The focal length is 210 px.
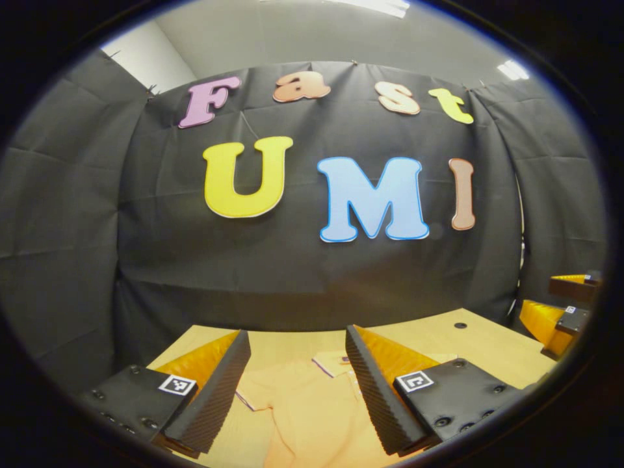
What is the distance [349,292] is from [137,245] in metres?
0.972

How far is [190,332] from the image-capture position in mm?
630

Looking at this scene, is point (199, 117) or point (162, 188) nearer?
point (162, 188)

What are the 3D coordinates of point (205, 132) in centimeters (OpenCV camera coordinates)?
(-51.1, -57.4, 81.6)

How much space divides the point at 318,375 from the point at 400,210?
68.7cm

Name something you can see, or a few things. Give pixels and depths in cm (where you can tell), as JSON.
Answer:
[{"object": "orange shirt", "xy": [309, 416]}, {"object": "wooden desk", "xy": [485, 342]}, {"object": "black cloth wall", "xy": [297, 272], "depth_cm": 73.6}]

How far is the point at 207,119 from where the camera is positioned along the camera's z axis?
0.866 metres

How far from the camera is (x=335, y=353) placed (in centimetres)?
56.3

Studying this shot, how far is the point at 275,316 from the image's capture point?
72.4cm

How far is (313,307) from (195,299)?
0.482 metres

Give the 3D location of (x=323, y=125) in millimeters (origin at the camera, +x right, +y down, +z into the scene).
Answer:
(59, -542, 798)

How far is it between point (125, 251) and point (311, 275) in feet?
3.010

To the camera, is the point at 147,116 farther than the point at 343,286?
Yes

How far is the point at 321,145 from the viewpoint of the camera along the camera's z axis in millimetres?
787

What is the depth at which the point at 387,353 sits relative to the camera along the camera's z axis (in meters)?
0.098

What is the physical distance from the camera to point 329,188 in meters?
0.753

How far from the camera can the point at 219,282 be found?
724 mm
